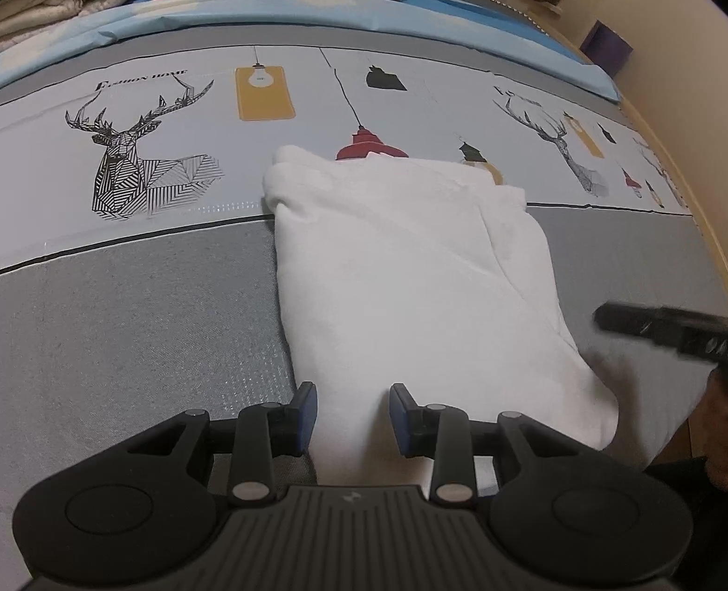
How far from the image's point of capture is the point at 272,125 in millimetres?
313

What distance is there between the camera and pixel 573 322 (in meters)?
0.315

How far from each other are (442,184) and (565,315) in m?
0.188

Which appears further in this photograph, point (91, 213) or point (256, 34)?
point (256, 34)

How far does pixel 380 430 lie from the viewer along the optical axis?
0.537 ft

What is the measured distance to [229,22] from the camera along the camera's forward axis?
1.301ft

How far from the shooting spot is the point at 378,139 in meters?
0.345

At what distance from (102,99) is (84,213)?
0.187m

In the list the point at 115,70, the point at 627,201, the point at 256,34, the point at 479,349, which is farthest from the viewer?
the point at 627,201

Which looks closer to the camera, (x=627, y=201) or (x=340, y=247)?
(x=340, y=247)

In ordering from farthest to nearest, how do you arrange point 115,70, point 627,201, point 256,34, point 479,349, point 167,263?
point 627,201, point 256,34, point 115,70, point 167,263, point 479,349

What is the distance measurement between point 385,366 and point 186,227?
18.5 cm

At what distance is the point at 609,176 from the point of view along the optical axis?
1.668ft

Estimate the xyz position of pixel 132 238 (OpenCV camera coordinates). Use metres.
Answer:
(-0.180, -0.047, 0.225)

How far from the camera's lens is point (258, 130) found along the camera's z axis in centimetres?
30.6

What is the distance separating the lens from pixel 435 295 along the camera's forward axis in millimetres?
208

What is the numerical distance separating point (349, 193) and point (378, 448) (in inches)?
6.44

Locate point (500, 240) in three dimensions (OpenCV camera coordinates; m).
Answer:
(0.103, -0.042, 0.247)

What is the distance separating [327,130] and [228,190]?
12.9 cm

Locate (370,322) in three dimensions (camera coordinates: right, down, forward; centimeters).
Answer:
(0.4, 1.5, 19.0)

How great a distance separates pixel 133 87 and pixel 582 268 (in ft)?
1.914

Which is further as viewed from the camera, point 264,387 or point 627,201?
point 627,201

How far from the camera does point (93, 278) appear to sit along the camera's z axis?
20.4 cm
